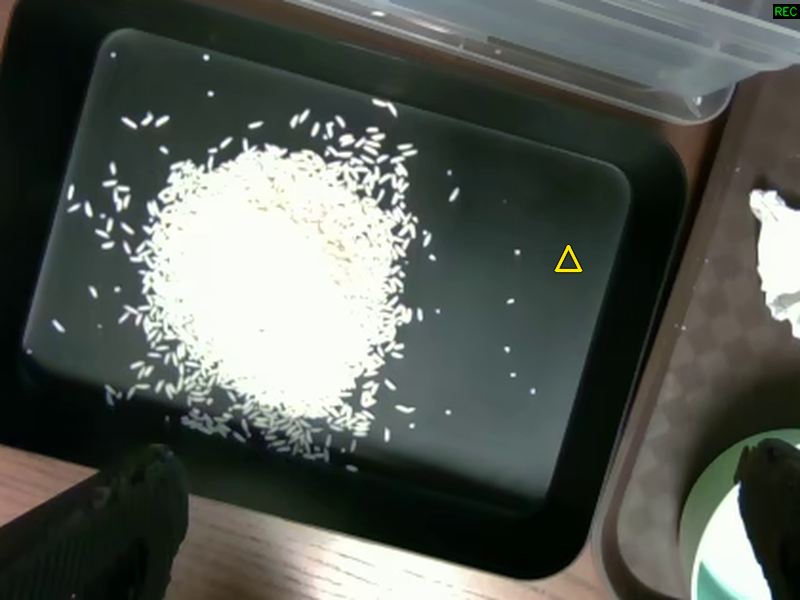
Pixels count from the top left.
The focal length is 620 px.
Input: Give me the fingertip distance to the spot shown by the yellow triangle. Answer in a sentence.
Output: The gap from the gripper tips to the spot shown by the yellow triangle is around 7.6 in.
